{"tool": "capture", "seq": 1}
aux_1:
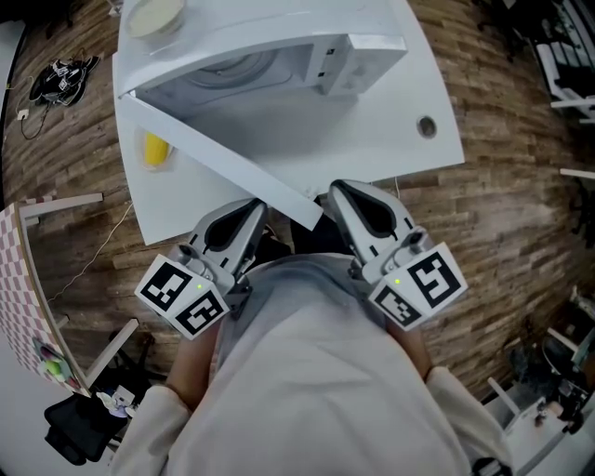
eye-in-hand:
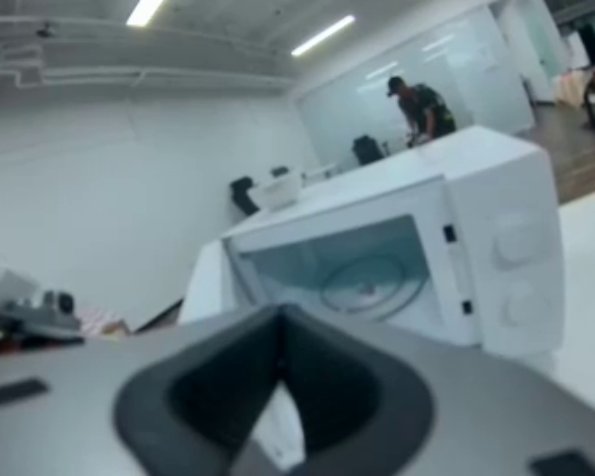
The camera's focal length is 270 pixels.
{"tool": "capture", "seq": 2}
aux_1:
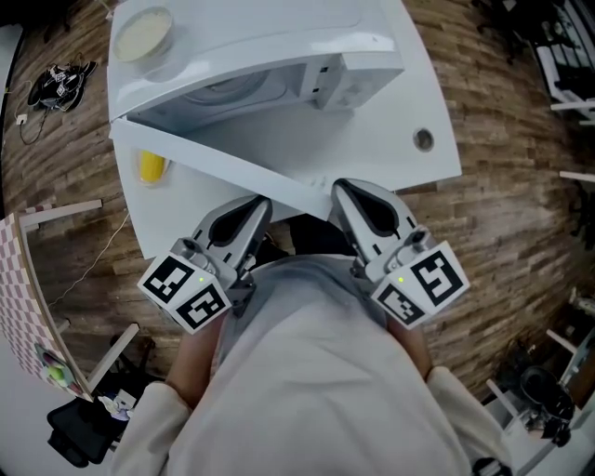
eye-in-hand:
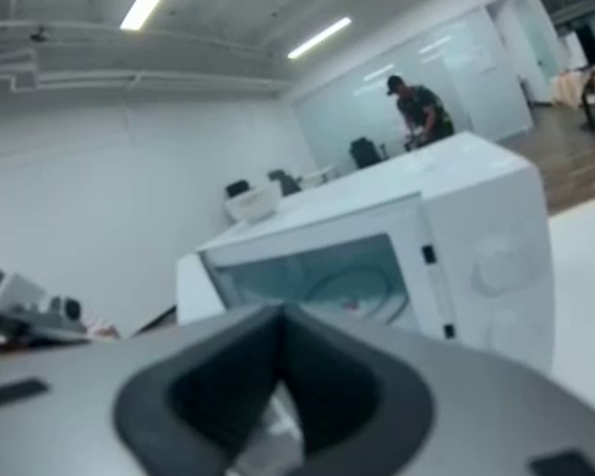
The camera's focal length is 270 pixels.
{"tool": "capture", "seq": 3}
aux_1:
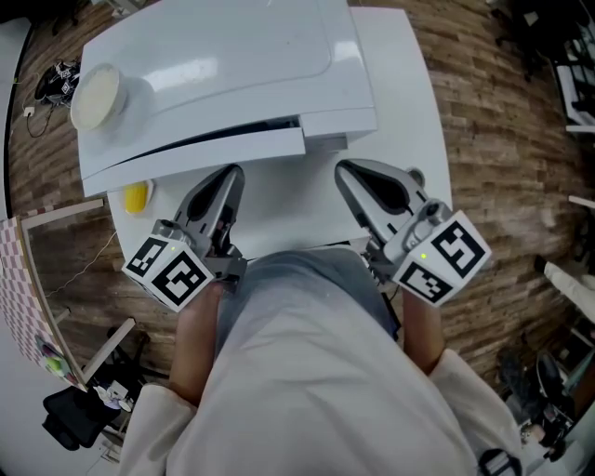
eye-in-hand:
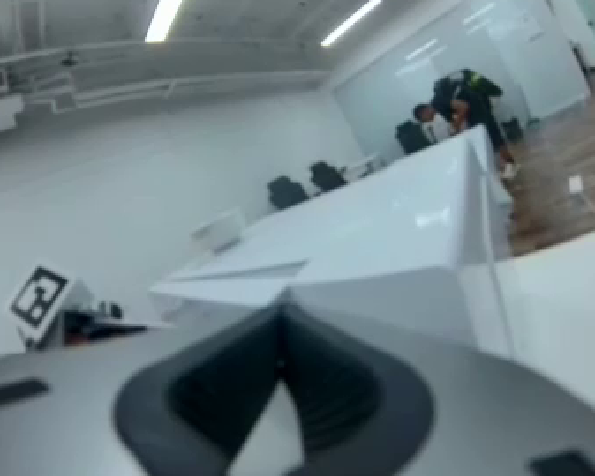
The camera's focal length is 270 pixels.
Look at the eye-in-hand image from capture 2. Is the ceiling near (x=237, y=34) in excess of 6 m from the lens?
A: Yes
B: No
B
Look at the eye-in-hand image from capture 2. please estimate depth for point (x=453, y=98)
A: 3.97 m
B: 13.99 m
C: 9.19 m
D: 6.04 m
A
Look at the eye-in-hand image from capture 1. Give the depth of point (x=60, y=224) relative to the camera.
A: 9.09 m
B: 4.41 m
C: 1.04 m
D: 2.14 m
D
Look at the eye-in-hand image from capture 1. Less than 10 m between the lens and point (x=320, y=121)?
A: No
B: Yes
B
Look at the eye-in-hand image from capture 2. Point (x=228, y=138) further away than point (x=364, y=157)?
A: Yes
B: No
B
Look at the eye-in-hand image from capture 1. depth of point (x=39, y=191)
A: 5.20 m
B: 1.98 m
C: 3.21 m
B
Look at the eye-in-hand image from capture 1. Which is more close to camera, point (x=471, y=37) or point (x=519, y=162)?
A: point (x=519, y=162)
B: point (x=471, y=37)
A
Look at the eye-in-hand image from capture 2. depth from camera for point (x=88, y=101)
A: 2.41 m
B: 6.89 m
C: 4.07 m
A
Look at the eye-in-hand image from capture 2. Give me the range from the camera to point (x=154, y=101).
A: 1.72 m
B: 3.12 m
B
